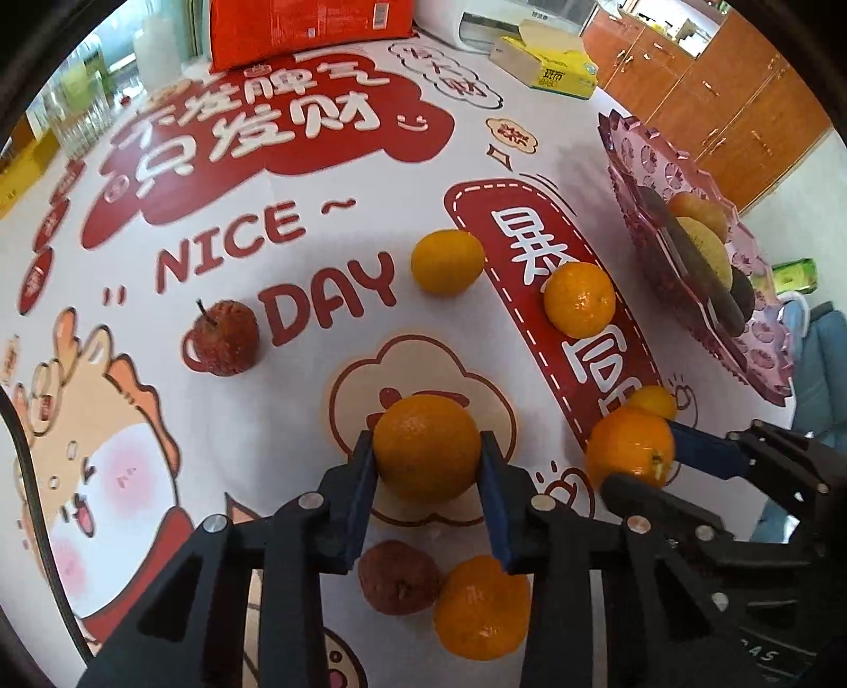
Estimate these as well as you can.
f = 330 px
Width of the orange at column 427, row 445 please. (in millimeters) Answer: 36 millimeters
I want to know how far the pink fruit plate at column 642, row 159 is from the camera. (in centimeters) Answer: 21.2 centimeters
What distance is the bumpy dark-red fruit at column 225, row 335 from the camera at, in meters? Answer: 0.110 meters
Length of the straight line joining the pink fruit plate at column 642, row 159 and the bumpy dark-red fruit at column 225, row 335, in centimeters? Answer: 35.4 centimeters
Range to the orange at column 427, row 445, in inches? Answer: 3.9 inches
